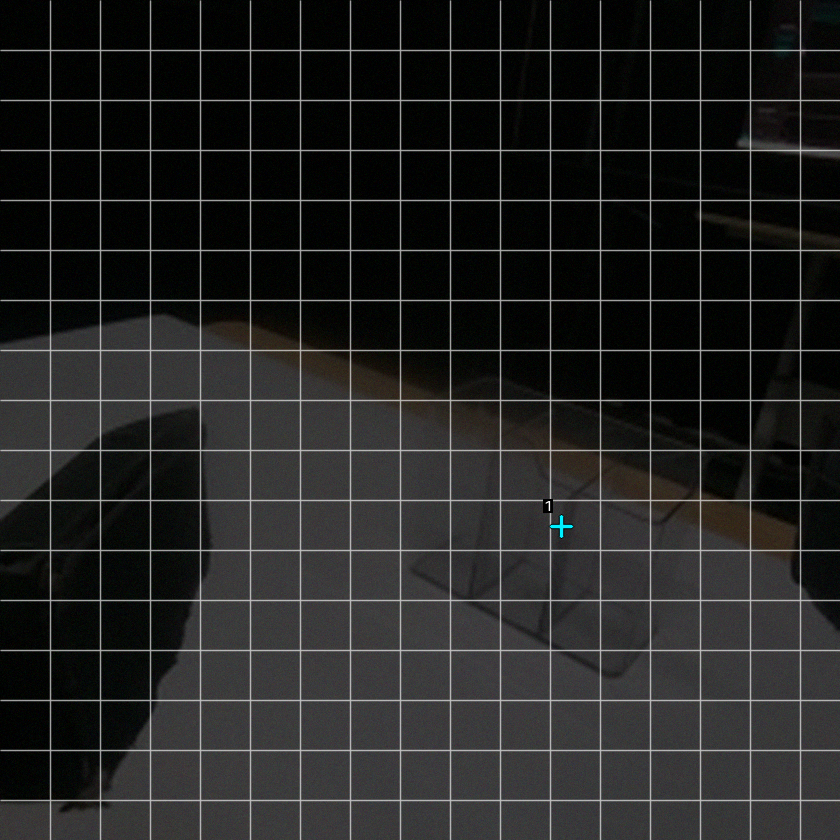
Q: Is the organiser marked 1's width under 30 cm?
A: Yes
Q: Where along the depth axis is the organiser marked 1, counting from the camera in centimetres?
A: About 34.5 cm
